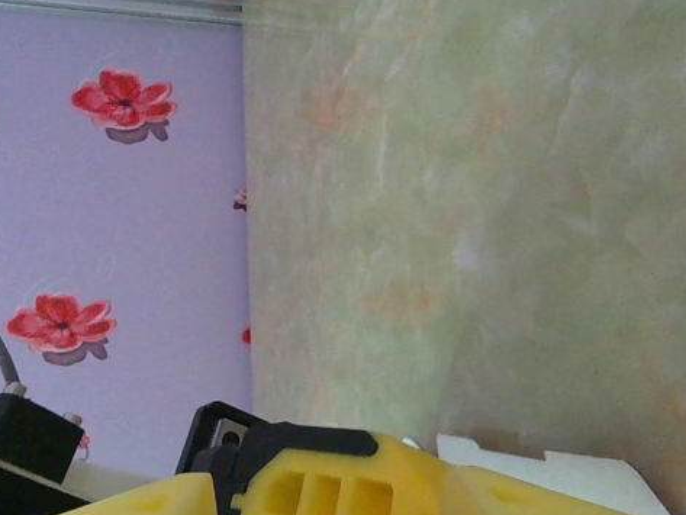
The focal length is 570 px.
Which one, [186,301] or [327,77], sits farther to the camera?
[186,301]

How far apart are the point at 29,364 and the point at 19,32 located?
0.38 m

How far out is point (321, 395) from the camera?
17.14 inches

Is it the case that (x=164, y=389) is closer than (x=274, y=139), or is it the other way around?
(x=274, y=139)

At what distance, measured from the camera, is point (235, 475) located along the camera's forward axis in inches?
5.48

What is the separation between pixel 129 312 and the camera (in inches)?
26.57

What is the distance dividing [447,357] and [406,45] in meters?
0.16

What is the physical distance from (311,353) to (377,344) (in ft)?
0.44

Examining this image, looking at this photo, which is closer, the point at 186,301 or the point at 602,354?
the point at 602,354

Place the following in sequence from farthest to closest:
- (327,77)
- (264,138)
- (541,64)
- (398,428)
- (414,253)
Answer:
(264,138), (327,77), (398,428), (414,253), (541,64)

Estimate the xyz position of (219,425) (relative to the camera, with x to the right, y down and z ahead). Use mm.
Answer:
(-38, 52, 171)

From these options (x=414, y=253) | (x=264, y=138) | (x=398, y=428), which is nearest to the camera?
(x=414, y=253)

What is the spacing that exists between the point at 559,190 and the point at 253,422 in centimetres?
12.6

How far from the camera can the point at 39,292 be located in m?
0.64

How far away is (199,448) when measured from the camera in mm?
168

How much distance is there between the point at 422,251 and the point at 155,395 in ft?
1.70

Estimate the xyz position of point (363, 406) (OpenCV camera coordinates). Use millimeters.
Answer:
(13, 95, 356)

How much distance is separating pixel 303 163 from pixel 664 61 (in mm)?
331

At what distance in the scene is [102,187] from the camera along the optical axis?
0.66 meters

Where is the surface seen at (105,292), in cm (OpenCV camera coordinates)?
(-28.6, 4.2, 66.5)

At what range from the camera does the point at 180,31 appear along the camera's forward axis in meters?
0.69

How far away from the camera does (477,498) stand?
77mm

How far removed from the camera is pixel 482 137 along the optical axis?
0.763 ft
